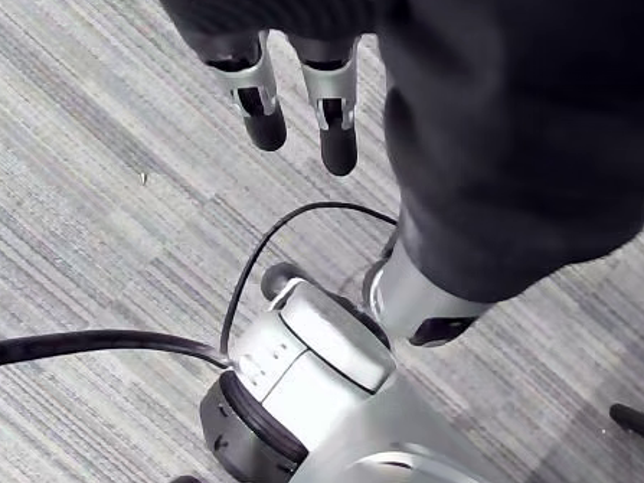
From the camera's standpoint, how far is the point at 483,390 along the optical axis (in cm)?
58.7

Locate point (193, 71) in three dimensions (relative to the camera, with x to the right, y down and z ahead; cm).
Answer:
(-17.0, -23.0, 61.1)

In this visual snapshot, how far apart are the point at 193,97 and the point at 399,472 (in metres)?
0.573

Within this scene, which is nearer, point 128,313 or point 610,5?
point 610,5

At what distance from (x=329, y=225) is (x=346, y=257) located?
5.0 cm

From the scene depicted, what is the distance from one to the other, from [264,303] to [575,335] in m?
0.439

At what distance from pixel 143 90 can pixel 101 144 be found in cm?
9.1

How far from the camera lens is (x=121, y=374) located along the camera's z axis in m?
0.617

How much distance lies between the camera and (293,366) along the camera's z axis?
0.234 metres

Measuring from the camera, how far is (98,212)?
0.619 metres

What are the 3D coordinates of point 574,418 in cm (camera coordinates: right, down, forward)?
(35.5, 25.1, 57.7)

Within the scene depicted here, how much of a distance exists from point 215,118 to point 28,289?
1.058 feet

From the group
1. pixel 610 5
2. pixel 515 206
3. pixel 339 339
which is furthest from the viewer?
pixel 339 339

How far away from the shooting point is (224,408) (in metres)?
0.251

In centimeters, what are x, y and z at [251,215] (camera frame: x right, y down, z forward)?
(-9.3, -3.5, 60.6)

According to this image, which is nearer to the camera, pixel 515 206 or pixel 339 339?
pixel 515 206

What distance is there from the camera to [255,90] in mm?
152

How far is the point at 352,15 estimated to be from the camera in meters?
0.065

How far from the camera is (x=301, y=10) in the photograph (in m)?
0.067

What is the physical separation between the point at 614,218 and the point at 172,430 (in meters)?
0.654

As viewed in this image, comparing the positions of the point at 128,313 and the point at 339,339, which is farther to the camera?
the point at 128,313

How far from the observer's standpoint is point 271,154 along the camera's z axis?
1.981ft

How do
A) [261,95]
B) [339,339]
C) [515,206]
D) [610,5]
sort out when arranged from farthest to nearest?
[339,339], [261,95], [515,206], [610,5]
